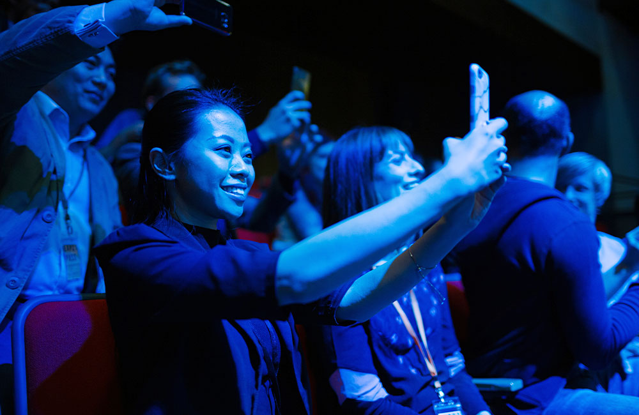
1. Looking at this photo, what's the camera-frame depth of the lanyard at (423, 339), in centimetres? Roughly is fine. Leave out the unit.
204
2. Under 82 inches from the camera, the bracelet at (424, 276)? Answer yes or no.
yes
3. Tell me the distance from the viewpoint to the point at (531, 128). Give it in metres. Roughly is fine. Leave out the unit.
2.27
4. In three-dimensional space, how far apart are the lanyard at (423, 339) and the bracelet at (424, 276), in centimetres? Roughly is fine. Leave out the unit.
50
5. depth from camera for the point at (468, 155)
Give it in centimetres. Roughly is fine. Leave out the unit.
139
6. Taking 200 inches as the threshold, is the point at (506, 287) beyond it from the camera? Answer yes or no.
no
